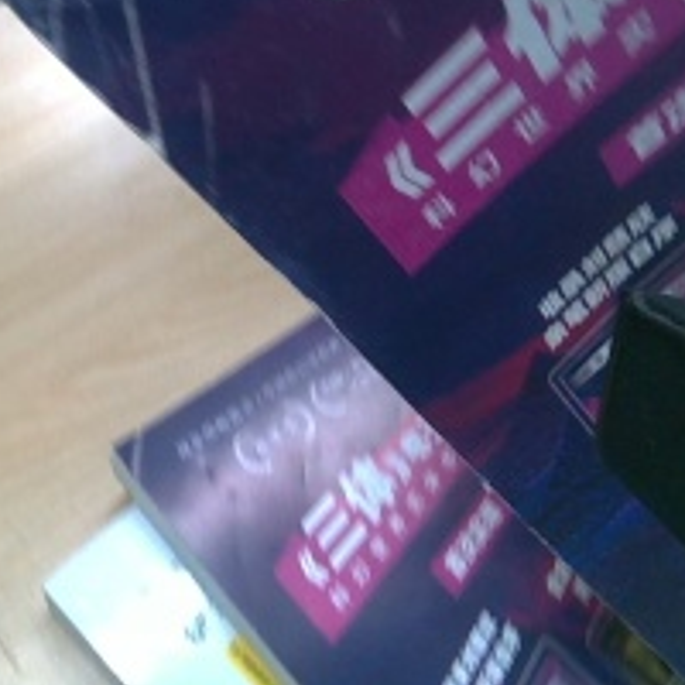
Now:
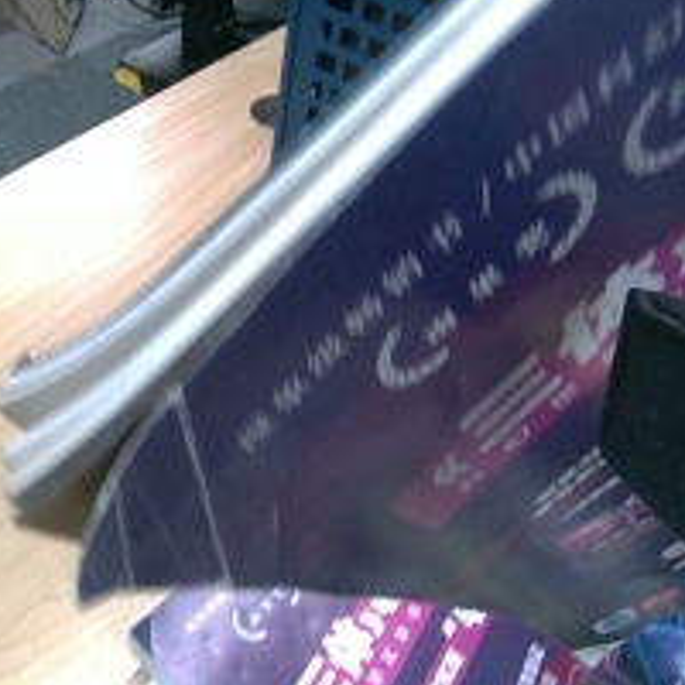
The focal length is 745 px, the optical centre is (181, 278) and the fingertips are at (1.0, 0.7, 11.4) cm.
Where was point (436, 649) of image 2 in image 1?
[467, 502]
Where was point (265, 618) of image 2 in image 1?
[272, 449]
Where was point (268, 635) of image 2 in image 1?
[274, 467]
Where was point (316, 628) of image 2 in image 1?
[331, 464]
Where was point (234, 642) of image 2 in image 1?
[235, 471]
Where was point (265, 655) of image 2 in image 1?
[269, 488]
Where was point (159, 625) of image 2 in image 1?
[145, 439]
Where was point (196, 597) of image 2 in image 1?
[194, 419]
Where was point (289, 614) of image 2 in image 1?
[301, 448]
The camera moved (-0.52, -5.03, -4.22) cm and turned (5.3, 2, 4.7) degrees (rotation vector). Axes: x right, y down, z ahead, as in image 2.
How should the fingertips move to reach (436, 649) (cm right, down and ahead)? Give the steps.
In image 1: (467, 502)
Lens distortion: small
Without the rotation = (467, 502) rotated by (-5.3, -2, -4.7) degrees = (466, 552)
Disparity in y = 552 - 649 = -97 px
Pixels from centre = 552 - 278 = 274 px
Depth = (focal length · move down - pixels from centre · move ahead) / disparity = (745 · (-5.03) - 274 · (-4.22)) / (-97) = (-3747.35 - (-1156.28)) / (-97) = -2591.07 / (-97) = 26.7 cm
Right of the camera = (x - centre x) · depth / focal length = (436 - 181) · 26.7 / 745 = 9.1 cm
Down from the camera = (y - centre y) · depth / focal length = (649 - 278) · 26.7 / 745 = 13.3 cm
Offset = (right, down, depth) - fingertips = (9.1, 13.3, 26.7) - (1.0, 0.7, 11.4) = (8.1, 12.6, 15.3) cm
If I closed now, would that point be between the fingertips? no
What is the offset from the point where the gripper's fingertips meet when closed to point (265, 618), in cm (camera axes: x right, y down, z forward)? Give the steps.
In image 1: (272, 449)
Lens distortion: small
Without the rotation = (272, 449) rotated by (-5.3, -2, -4.7) degrees = (265, 515)
Disparity in y = 515 - 618 = -103 px
Pixels from centre = 515 - 278 = 237 px
Depth = (focal length · move down - pixels from centre · move ahead) / disparity = (745 · (-5.03) - 237 · (-4.22)) / (-103) = (-3747.35 - (-1000.14)) / (-103) = -2747.21 / (-103) = 26.7 cm
Right of the camera = (x - centre x) · depth / focal length = (265 - 181) · 26.7 / 745 = 3.0 cm
Down from the camera = (y - centre y) · depth / focal length = (618 - 278) · 26.7 / 745 = 12.2 cm
Offset = (right, down, depth) - fingertips = (3.0, 12.2, 26.7) - (1.0, 0.7, 11.4) = (2.0, 11.5, 15.3) cm
If I closed now, would that point be between the fingertips? no
